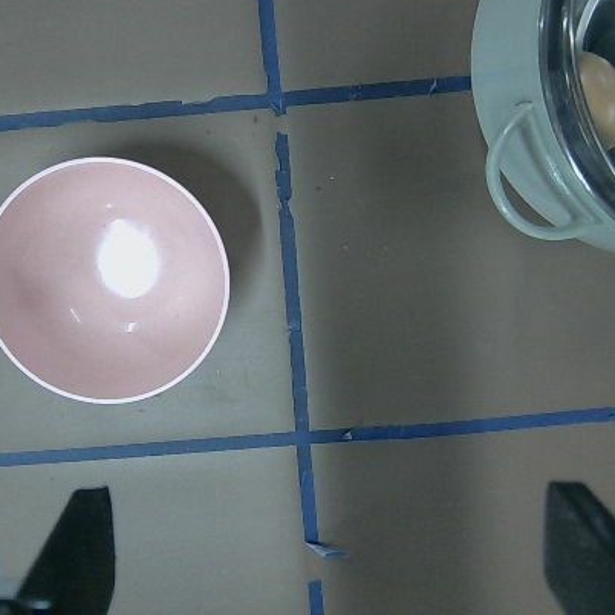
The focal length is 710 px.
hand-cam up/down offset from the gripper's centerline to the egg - up 116 millimeters
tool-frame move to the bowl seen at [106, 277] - left 126 millimeters, then up 2 millimeters, then forward 324 millimeters
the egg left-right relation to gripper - right
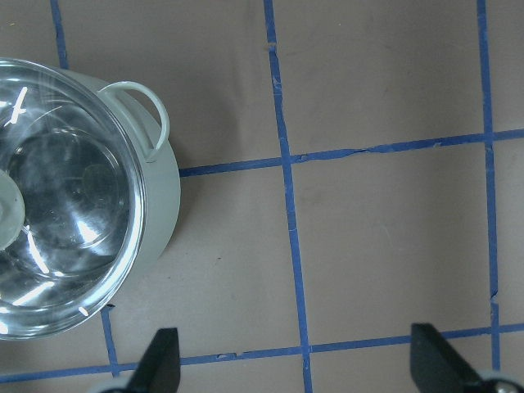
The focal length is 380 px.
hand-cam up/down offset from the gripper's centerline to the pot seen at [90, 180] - up 46 millimeters
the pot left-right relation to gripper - left
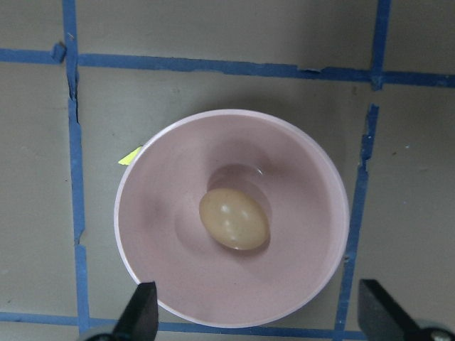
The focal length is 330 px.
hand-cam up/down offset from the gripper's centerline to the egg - up 15 millimeters
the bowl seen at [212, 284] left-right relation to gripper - left
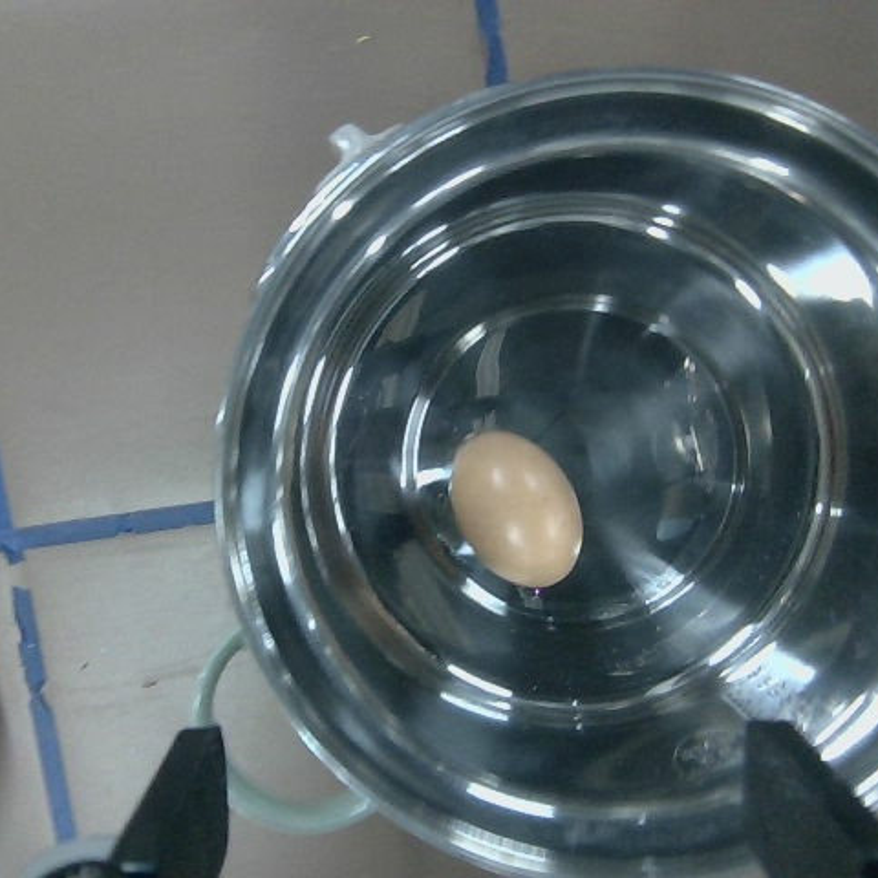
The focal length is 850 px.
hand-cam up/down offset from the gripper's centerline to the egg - up 17 millimeters
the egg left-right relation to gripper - right
